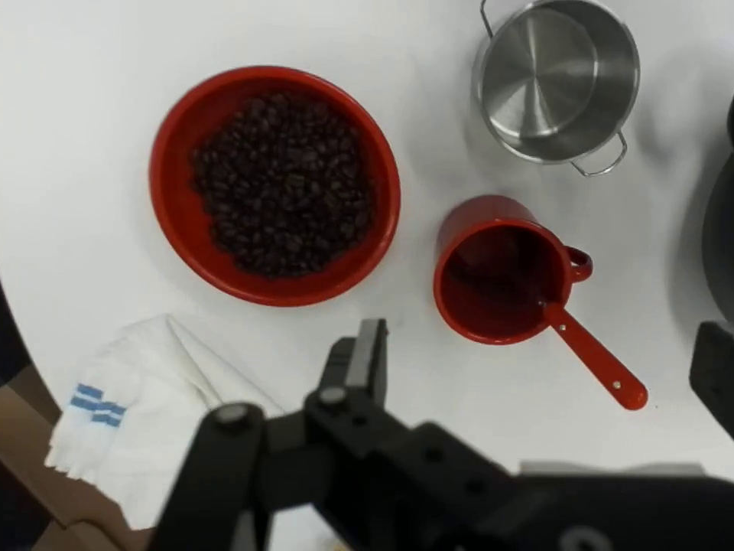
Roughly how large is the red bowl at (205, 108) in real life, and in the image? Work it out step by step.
Real size ≈ 15.9 cm
Edge pixels: (151, 186), (399, 186)
Size in the image = 399 - 151 = 248 px
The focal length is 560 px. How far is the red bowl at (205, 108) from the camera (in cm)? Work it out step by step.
Depth = focal length * real size / size in the image = 560 * 15.9 / 248 = 35.9 cm
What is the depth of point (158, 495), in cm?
51.1
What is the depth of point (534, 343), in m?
0.479
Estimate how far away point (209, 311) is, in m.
0.459
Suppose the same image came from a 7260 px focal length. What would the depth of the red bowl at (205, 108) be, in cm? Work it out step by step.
Depth = focal length * real size / size in the image = 7260 * 15.9 / 248 = 465.5 cm
